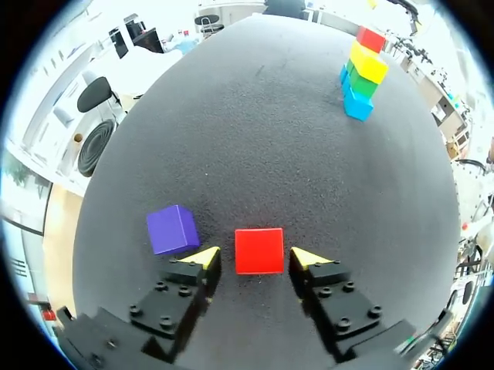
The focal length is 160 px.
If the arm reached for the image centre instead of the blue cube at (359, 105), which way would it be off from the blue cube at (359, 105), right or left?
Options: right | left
left
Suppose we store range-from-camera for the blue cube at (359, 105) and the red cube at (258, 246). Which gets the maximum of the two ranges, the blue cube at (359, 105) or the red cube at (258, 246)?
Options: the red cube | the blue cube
the blue cube
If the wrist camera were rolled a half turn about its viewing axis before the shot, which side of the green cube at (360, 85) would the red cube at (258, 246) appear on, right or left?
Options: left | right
right
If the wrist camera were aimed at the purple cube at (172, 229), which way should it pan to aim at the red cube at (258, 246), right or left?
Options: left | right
right
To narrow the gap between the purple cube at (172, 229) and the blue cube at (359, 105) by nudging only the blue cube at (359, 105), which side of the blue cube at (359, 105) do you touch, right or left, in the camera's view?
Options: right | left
right
